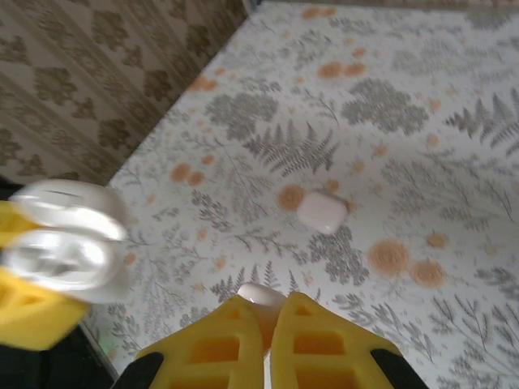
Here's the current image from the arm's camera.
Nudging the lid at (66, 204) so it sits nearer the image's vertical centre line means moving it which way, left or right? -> Right.
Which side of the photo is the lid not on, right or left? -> Right.
